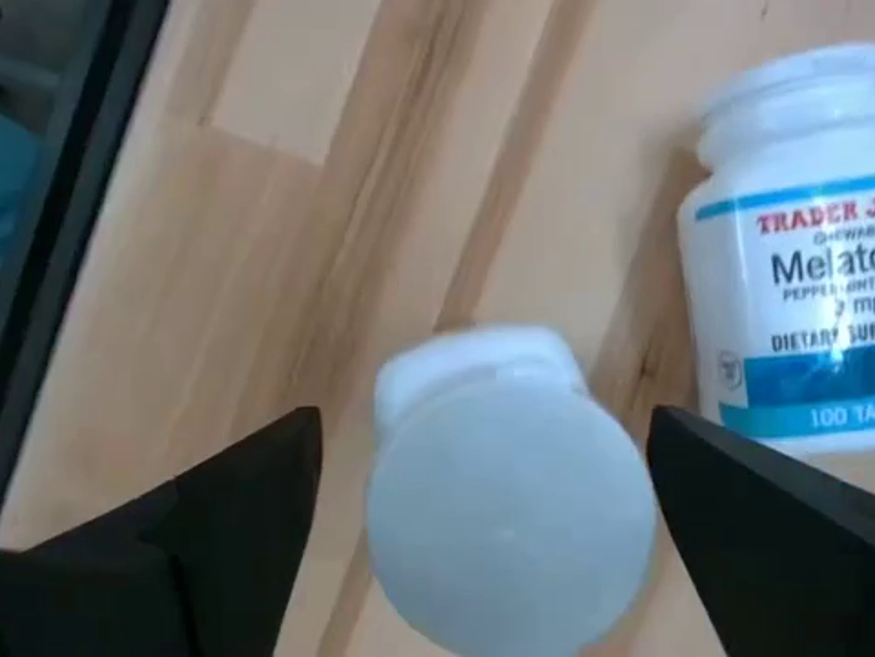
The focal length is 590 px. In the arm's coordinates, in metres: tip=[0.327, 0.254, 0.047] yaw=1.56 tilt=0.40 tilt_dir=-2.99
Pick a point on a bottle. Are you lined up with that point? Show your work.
Bottle: at (821, 230)
Where the gripper would land: (494, 432)
Gap right in the picture ≈ 0.066 m
Gap up in the picture ≈ 0.040 m
Picture right, in the arm's axes = (cos(yaw), sin(yaw)) = (cos(1.56), sin(1.56)) = (0.011, 1.000)
Picture up, in the arm's axes = (-sin(yaw), cos(yaw)) = (-1.000, 0.011)
Move = gap right · picture right + gap up · picture up = 0.066 · (0.011, 1.000) + 0.040 · (-1.000, 0.011) = (-0.039, 0.066) m
Goal = tip + move = (0.327, 0.254) + (-0.039, 0.066) = (0.288, 0.320) m
Length of the move = √((-0.039)² + 0.066²) = 0.077 m
Lined up (within 0.02 m)? 0.077 ≥ 0.02, so no
